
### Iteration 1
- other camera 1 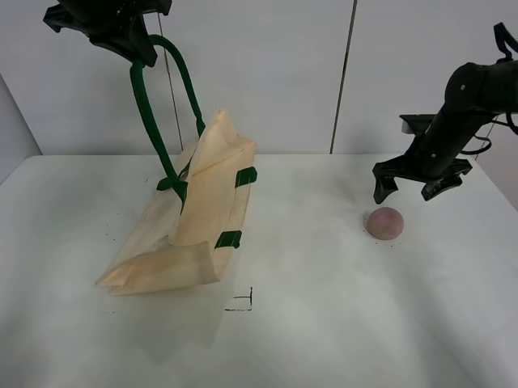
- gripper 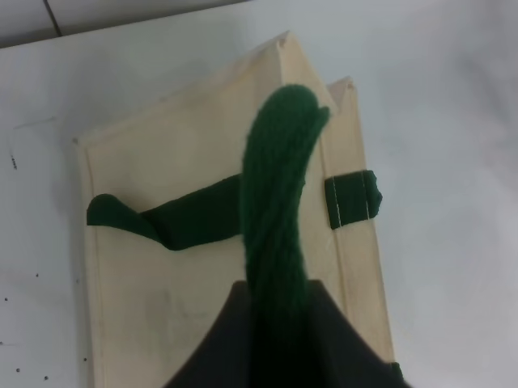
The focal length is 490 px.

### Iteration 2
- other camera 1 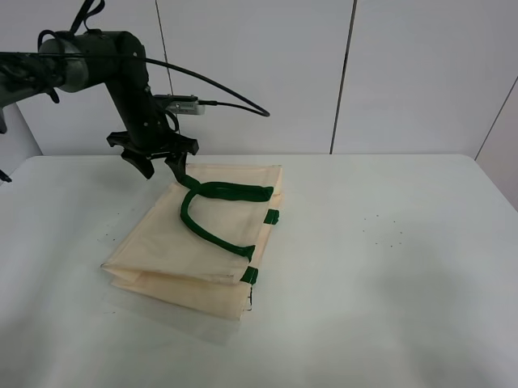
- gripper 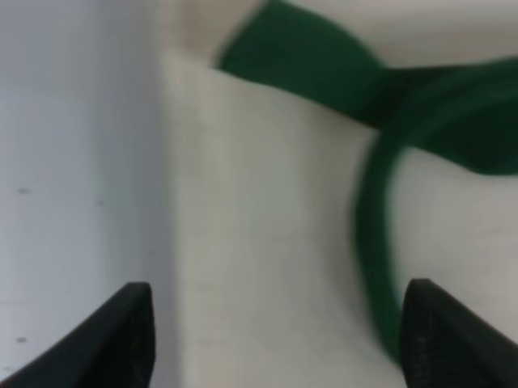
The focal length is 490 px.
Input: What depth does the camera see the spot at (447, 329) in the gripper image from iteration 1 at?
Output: 0.464m.
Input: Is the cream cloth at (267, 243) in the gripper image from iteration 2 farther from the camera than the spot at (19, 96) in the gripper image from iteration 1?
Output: No.
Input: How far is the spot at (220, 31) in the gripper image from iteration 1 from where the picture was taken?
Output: 0.500m.
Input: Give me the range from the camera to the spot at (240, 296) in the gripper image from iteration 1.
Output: 0.109m.
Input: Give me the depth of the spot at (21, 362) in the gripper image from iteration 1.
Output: 0.413m.
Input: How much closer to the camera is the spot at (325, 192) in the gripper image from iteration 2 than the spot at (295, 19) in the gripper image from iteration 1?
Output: 0.277m.
